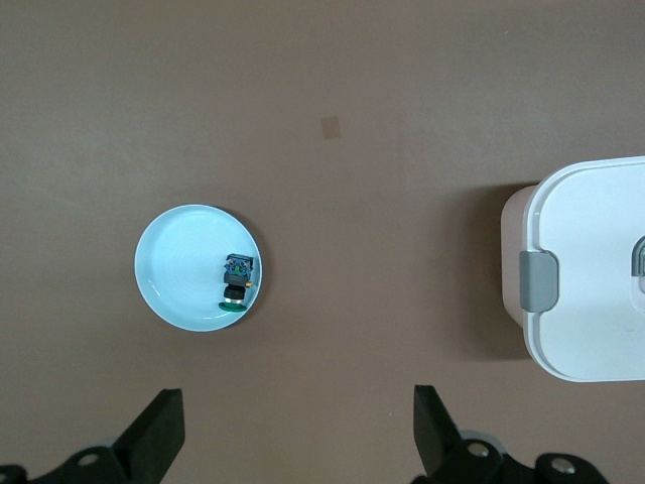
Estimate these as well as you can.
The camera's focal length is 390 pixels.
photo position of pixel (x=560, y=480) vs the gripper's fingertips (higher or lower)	lower
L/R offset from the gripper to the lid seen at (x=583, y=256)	right: 27.4 centimetres
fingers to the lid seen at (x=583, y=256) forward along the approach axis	23.8 centimetres
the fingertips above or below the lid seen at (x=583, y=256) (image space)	below
